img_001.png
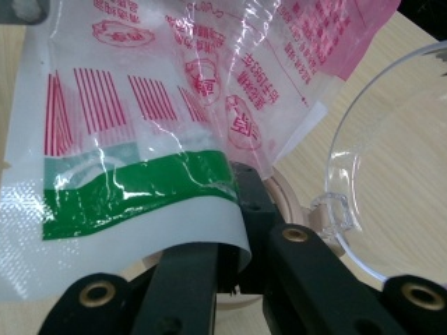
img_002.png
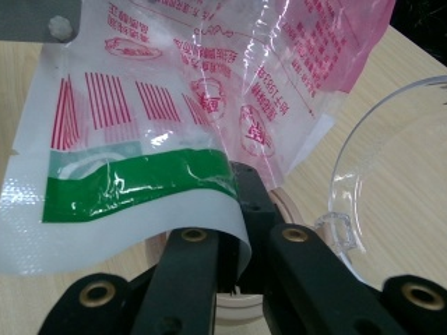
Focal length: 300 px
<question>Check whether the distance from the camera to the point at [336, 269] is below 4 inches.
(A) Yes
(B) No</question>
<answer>A</answer>
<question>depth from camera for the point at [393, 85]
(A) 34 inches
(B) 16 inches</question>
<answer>B</answer>
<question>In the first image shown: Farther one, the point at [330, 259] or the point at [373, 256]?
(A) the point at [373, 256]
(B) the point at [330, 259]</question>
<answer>A</answer>
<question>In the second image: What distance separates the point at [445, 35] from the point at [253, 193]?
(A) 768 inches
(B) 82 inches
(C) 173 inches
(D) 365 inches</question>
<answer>B</answer>
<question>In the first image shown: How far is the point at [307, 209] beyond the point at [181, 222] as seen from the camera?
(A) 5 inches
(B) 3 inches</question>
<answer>B</answer>
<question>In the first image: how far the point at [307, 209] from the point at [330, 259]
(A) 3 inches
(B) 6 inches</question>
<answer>A</answer>
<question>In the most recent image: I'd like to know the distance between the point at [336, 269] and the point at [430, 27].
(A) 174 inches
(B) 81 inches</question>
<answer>B</answer>
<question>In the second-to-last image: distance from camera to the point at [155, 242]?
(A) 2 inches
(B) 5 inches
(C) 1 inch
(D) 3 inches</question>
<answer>D</answer>
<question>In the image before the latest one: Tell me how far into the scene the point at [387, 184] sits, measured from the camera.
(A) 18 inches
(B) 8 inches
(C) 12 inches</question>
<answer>C</answer>
